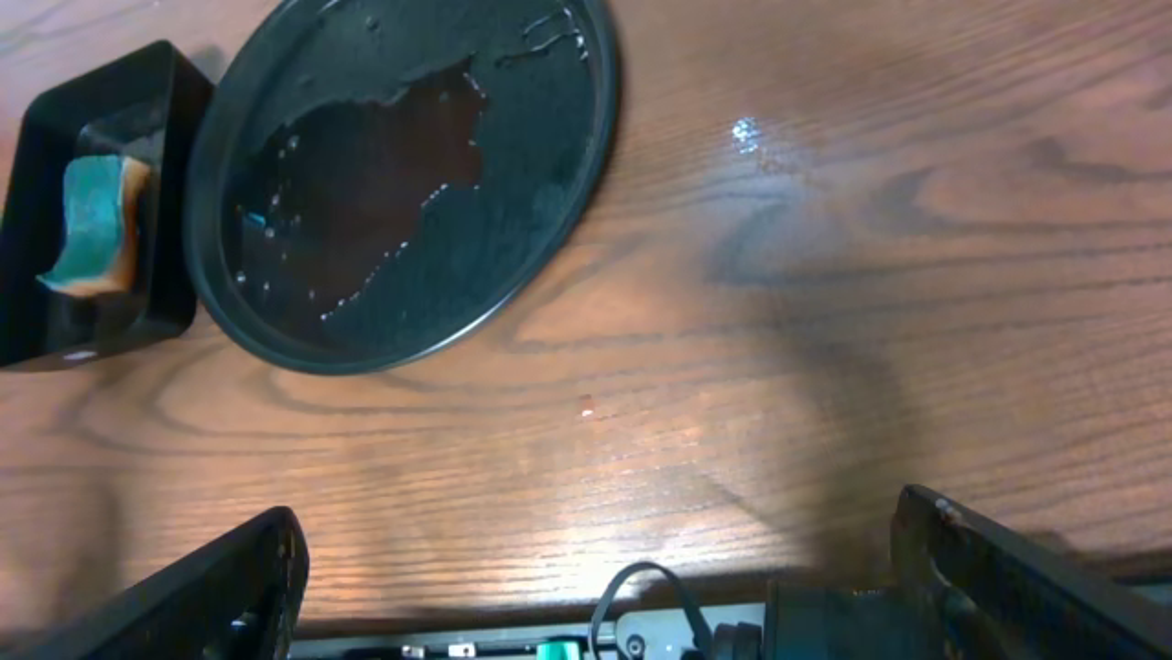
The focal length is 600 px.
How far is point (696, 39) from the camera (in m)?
0.38
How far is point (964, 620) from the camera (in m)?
0.08
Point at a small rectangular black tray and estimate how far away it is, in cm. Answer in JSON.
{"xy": [123, 110], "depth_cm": 55.6}
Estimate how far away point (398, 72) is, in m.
0.46
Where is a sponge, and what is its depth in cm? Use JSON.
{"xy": [107, 180], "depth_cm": 49.6}
